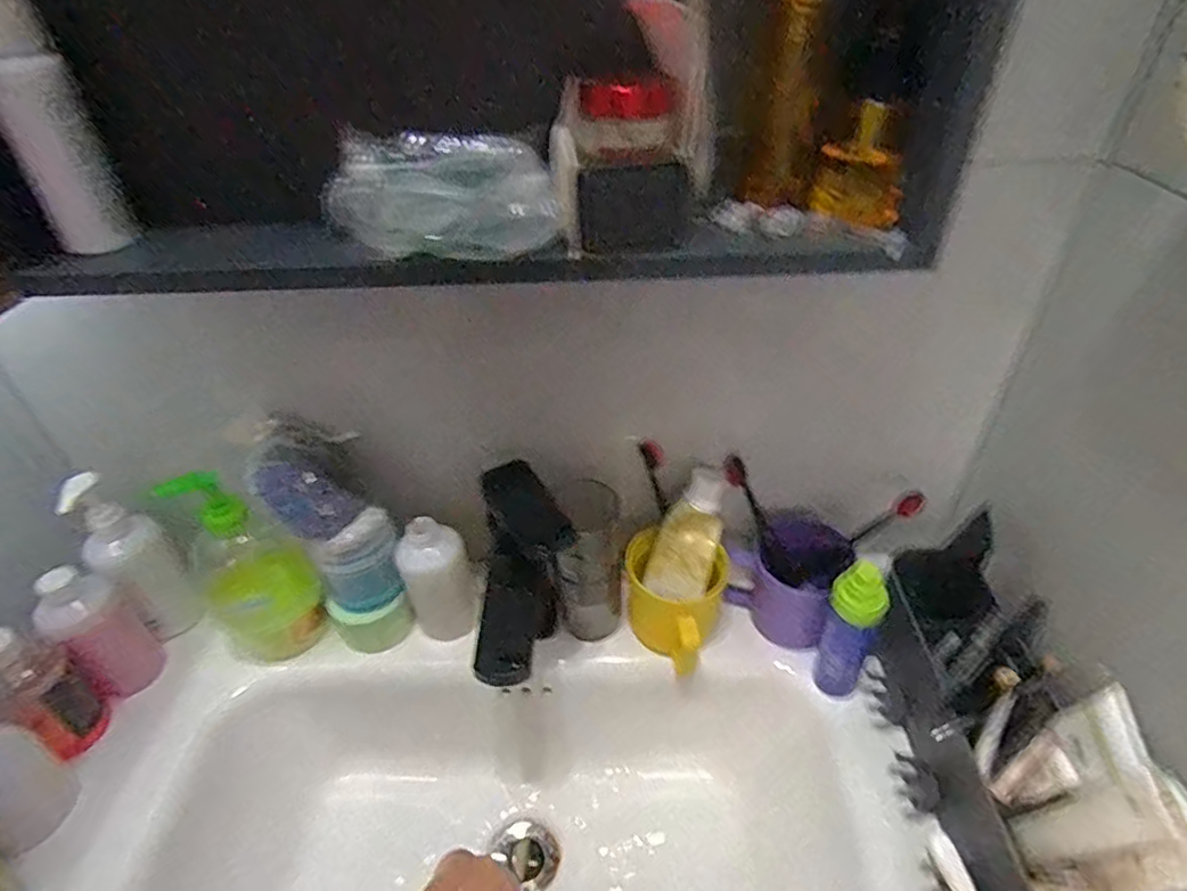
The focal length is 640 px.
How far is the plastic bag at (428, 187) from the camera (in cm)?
35.5
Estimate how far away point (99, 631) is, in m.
0.515
